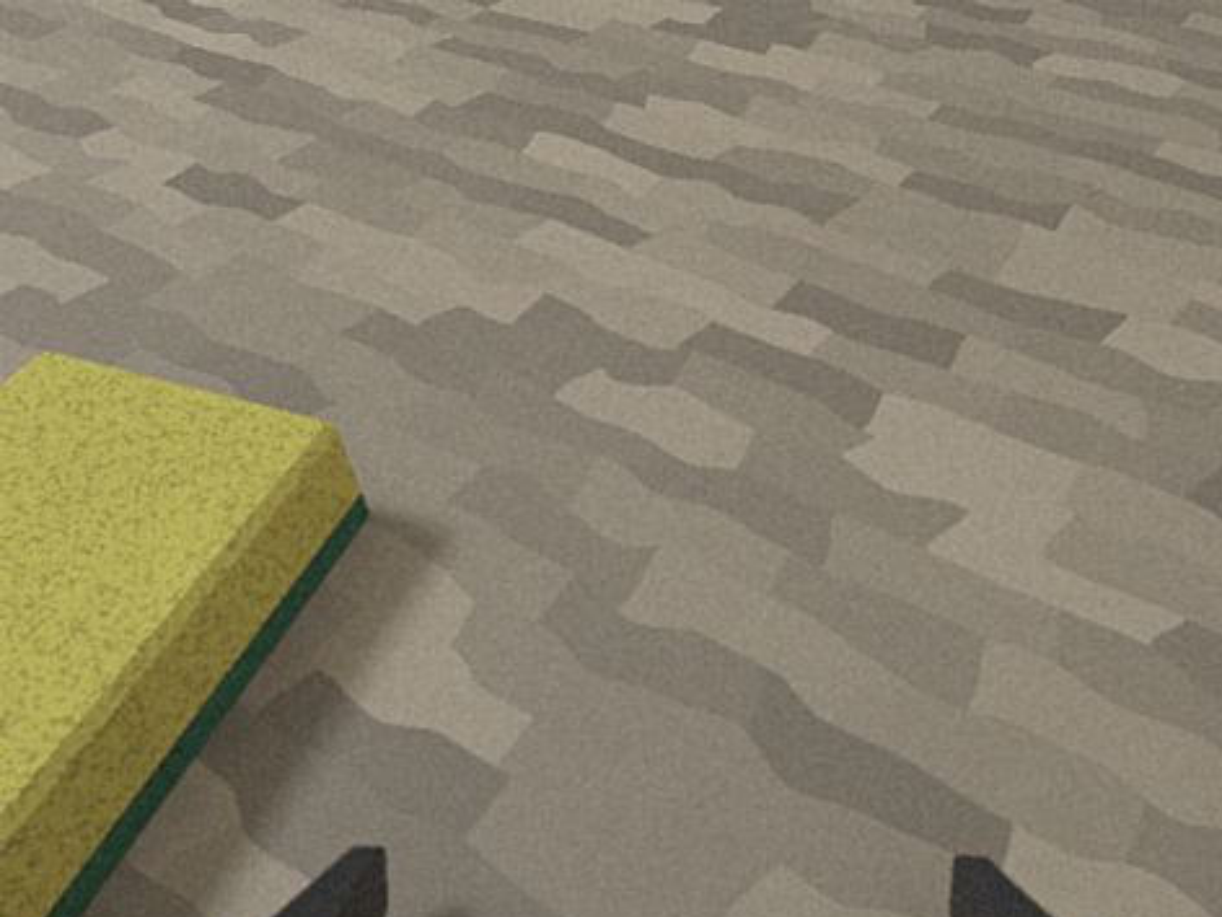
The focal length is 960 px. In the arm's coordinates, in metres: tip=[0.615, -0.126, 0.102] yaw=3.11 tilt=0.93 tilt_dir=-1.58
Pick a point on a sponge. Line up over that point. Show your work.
Sponge: pixel (135, 607)
Going straight down, the gripper lands at: (669, 900)
Gap right in the picture: about -0.082 m
Gap up in the picture: about 0.034 m
Picture right, in the arm's axes = (cos(yaw), sin(yaw)) = (cos(3.11), sin(3.11)) = (-1.000, 0.032)
Picture up, in the arm's axes = (-sin(yaw), cos(yaw)) = (-0.032, -1.000)
Move = gap right * picture right + gap up * picture up = -0.082 * (-1.000, 0.032) + 0.034 * (-0.032, -1.000) = (0.081, -0.037) m
Target = tip + move = (0.615, -0.126) + (0.081, -0.037) = (0.696, -0.163) m
Length of the move = sqrt(0.081^2 + (-0.037)^2) = 0.089 m
Already lined up (within 0.02 m)? 0.089 >= 0.02, so no
